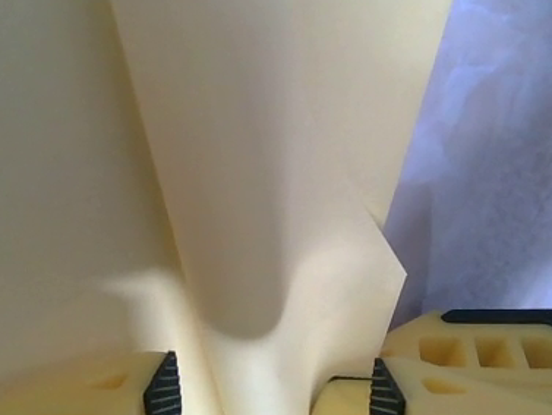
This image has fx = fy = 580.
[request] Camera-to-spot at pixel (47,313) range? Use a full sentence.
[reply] The distance from the camera to the spot at pixel (47,313) is 8.4 cm.
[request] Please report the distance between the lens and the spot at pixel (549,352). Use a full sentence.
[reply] The image puts the spot at pixel (549,352) at a depth of 14.0 cm.
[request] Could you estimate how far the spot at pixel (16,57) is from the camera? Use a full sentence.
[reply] The image puts the spot at pixel (16,57) at a depth of 6.7 cm.
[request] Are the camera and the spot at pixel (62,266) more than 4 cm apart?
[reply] Yep.
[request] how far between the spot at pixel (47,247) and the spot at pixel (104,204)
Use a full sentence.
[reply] The distance of the spot at pixel (47,247) from the spot at pixel (104,204) is about 1.0 cm.
